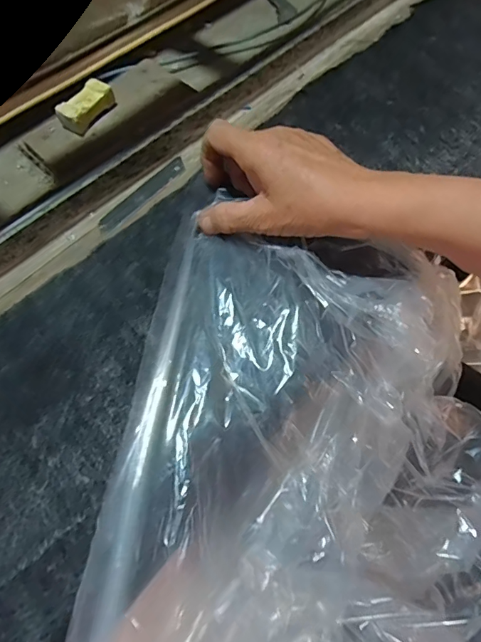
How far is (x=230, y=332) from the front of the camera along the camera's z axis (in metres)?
0.308

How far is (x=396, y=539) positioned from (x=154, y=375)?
236 millimetres

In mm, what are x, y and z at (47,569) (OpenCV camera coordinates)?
(-109, 140, 251)

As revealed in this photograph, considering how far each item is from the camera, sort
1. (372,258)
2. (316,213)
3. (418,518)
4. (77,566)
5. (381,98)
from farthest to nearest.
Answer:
1. (381,98)
2. (418,518)
3. (372,258)
4. (316,213)
5. (77,566)

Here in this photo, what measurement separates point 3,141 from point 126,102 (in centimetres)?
11.5

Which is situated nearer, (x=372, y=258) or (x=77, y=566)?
(x=77, y=566)

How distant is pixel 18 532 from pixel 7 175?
292mm

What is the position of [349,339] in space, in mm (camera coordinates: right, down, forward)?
(67, 11, 272)

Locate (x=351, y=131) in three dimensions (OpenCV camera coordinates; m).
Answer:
(0.097, -0.166, 0.391)

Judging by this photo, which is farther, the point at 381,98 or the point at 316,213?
the point at 381,98

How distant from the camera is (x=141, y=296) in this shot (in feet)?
1.080

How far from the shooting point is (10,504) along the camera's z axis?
0.878 ft

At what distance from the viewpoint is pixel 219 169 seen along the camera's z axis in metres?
0.349

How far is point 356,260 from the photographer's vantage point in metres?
0.329

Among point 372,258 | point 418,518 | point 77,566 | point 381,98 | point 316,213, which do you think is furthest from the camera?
point 381,98

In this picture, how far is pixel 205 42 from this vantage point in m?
0.466

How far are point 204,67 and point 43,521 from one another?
41.9cm

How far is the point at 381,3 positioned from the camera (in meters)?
0.472

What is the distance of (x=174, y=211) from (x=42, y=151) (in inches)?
4.95

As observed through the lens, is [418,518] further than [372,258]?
Yes

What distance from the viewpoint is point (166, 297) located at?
0.324 metres

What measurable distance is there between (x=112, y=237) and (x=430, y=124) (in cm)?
29.2

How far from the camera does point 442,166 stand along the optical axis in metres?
0.374
